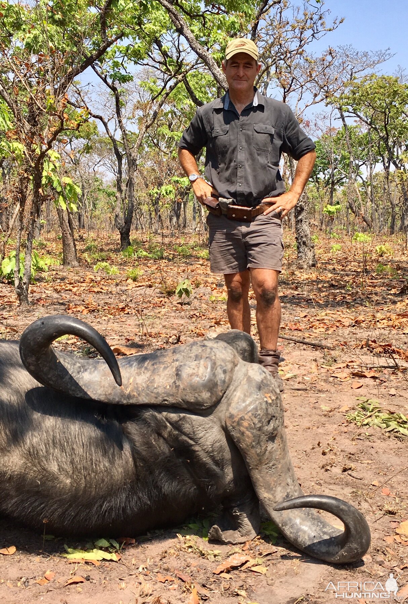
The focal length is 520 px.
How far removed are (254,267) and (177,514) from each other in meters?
2.08

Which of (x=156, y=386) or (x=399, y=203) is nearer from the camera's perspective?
(x=156, y=386)

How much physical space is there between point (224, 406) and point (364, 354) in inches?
128

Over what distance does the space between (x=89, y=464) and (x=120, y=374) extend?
422mm

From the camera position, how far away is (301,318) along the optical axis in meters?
6.69

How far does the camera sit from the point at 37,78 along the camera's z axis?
294 inches

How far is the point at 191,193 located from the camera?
41969 mm

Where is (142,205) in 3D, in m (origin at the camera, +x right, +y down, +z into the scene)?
(-5.70, -8.95, 48.78)

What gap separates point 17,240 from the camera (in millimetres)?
7566

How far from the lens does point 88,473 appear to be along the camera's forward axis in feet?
6.99

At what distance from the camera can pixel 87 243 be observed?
20.9 m

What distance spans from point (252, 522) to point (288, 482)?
29 cm

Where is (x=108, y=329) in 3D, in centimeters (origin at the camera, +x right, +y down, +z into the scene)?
(-107, 31, 591)

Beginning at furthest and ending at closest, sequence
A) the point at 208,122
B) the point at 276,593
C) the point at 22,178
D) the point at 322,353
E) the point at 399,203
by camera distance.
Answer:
1. the point at 399,203
2. the point at 22,178
3. the point at 322,353
4. the point at 208,122
5. the point at 276,593

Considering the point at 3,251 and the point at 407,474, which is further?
the point at 3,251

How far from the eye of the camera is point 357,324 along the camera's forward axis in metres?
6.23

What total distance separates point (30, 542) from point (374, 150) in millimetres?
41085

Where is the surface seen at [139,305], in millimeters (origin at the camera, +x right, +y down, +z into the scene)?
(-934, 51, 7570)

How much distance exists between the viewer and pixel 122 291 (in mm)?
8867

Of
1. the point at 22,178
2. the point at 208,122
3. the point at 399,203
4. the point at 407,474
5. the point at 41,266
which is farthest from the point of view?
the point at 399,203

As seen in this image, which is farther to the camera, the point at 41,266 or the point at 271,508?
the point at 41,266

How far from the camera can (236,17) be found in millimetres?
13367

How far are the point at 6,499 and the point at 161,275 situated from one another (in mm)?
7844
